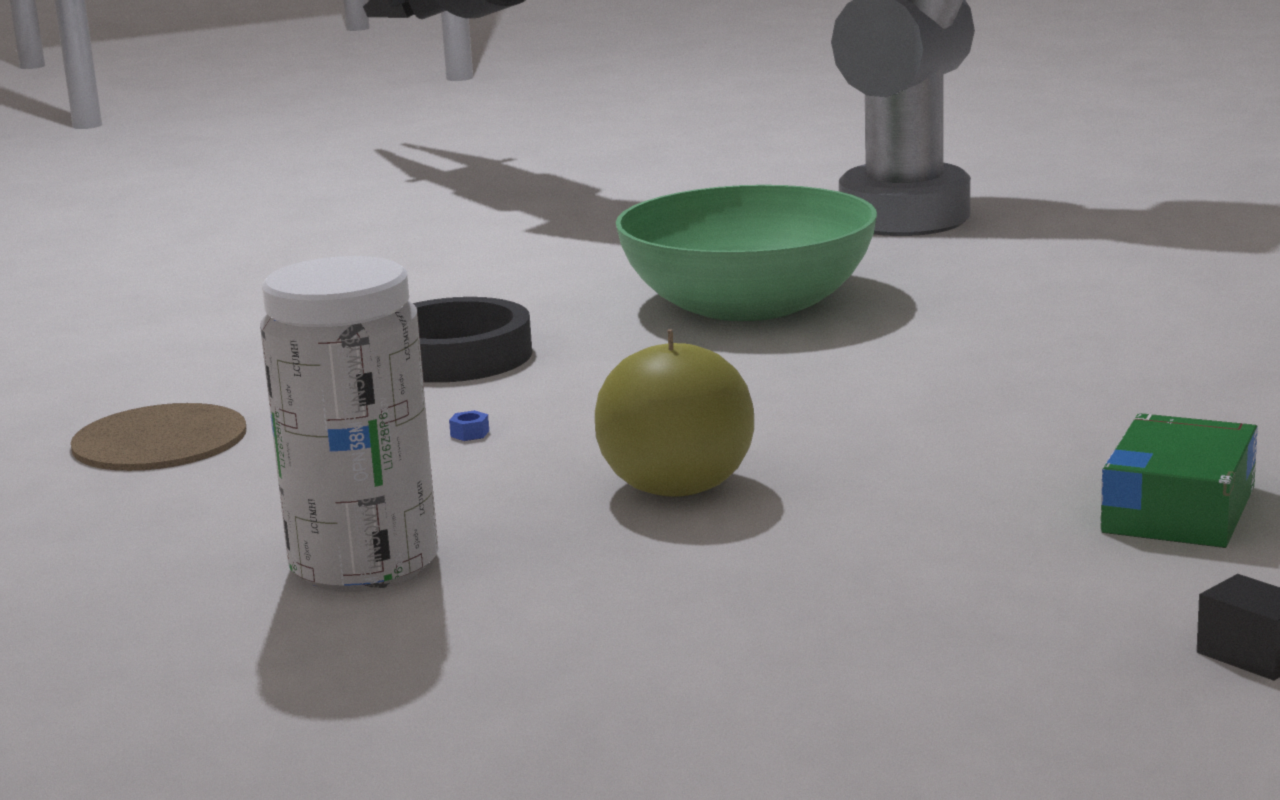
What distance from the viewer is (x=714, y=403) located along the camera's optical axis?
1.011 m

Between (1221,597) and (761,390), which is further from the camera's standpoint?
(761,390)

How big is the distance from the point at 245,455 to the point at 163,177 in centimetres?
71.1

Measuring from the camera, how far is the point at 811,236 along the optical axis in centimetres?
138.9

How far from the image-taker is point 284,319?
91.8cm

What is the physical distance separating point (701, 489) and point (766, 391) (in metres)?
0.171

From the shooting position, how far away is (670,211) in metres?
1.393

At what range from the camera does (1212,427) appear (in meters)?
1.009

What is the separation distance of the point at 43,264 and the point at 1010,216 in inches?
28.10

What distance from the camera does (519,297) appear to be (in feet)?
4.562

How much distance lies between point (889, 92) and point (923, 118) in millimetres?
36

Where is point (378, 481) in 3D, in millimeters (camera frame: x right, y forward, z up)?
(-118, 937, -37)

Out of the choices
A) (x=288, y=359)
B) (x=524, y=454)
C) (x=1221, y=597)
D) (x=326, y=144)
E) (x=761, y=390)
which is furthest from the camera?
(x=326, y=144)

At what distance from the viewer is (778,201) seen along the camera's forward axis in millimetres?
1403

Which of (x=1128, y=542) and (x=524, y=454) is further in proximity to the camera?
(x=524, y=454)

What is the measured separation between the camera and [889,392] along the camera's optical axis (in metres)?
1.178

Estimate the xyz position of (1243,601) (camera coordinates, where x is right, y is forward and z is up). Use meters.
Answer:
(0.245, 0.841, -0.082)
